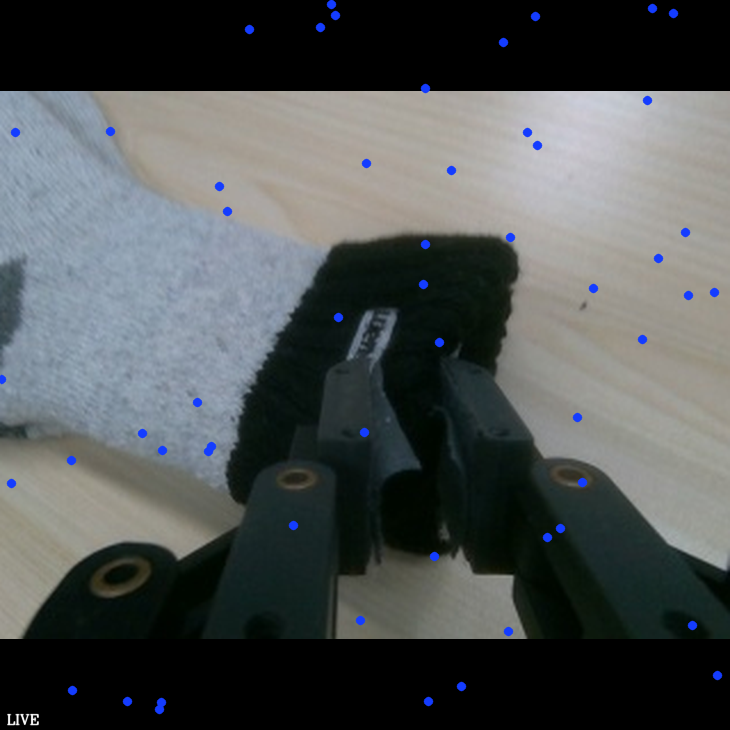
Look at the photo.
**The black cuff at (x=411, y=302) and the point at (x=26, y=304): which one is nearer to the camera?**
The black cuff at (x=411, y=302)

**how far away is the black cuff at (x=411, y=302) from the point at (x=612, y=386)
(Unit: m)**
0.084 m

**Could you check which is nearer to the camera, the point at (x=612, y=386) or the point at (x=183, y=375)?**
The point at (x=183, y=375)

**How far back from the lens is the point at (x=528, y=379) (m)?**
0.169 m

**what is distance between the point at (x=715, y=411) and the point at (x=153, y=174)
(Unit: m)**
0.239 m

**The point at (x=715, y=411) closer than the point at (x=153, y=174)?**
Yep

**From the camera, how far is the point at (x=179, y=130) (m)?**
0.231 m

